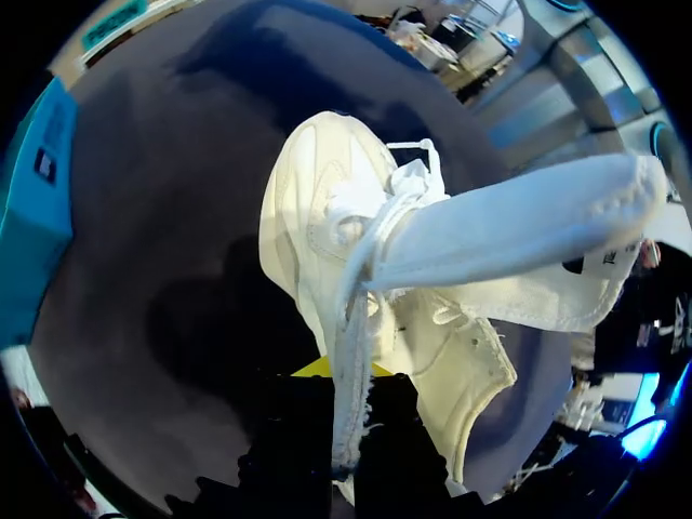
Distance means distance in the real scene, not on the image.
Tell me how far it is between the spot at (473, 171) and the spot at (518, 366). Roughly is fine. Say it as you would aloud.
thirty-three centimetres
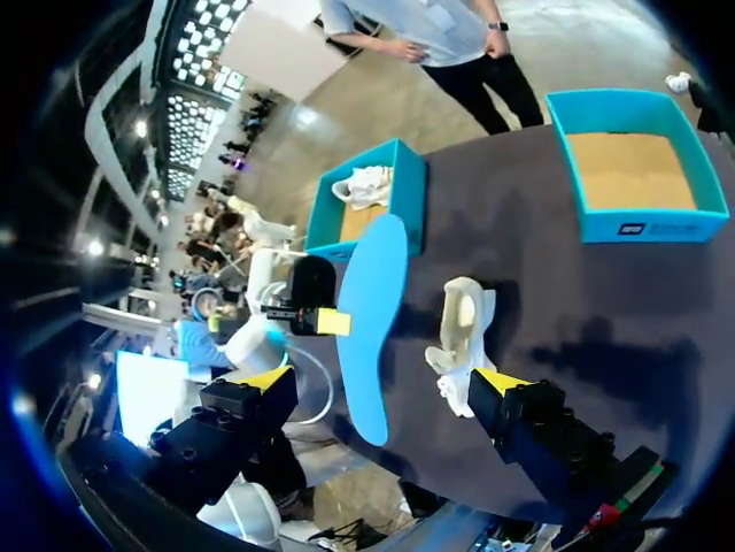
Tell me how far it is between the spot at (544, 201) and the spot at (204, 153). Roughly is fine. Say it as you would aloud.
eight hundred three centimetres
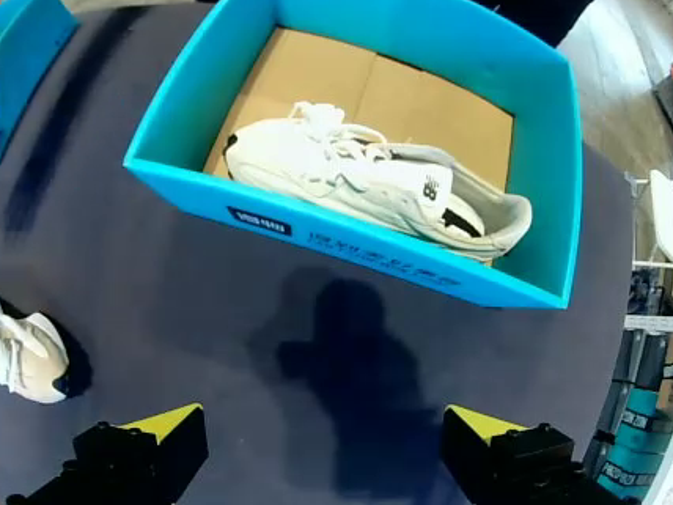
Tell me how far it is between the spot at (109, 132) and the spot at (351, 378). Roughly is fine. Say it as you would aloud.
forty-three centimetres
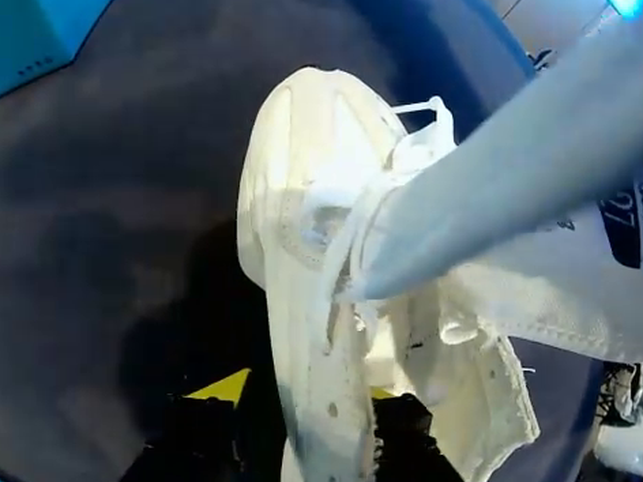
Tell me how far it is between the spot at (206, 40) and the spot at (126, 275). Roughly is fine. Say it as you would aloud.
twenty centimetres
